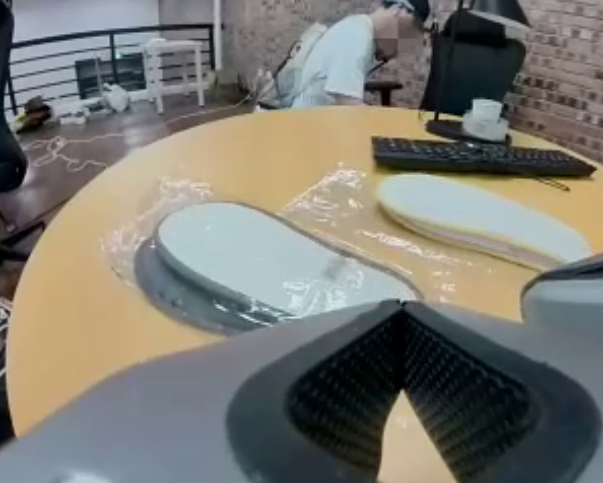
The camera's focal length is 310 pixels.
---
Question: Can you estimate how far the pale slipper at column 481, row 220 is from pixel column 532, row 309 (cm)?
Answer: 25.2 centimetres

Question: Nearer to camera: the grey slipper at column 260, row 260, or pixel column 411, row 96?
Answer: the grey slipper at column 260, row 260

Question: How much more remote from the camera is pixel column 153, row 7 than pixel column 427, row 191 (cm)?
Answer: 401.1 centimetres

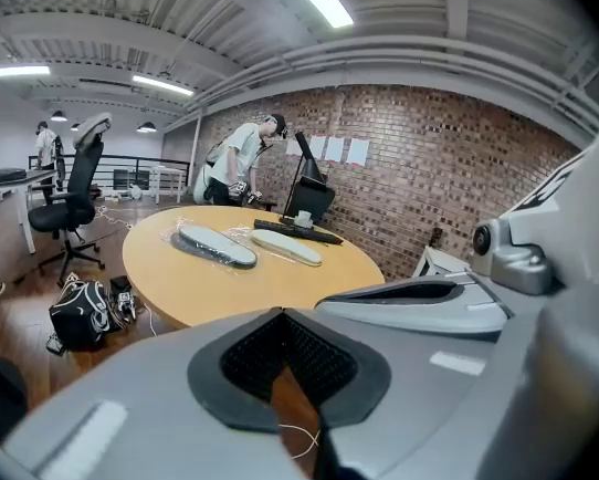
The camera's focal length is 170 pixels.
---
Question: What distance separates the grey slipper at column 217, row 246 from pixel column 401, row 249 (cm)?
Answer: 182.0 centimetres

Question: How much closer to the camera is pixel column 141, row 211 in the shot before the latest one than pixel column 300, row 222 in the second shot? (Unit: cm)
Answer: 53.9 centimetres

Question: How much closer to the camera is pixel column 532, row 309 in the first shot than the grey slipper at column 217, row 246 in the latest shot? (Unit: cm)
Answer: 33.3 centimetres

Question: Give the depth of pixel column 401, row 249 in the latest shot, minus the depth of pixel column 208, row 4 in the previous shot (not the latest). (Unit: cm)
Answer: -224.7 centimetres

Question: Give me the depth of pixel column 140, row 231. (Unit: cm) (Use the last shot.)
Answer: 41.1 centimetres

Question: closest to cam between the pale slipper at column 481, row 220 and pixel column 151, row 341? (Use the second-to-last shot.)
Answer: pixel column 151, row 341

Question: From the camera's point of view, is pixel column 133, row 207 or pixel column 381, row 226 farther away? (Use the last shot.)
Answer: pixel column 133, row 207

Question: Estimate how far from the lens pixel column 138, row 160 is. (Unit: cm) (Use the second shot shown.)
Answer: 272.8 centimetres

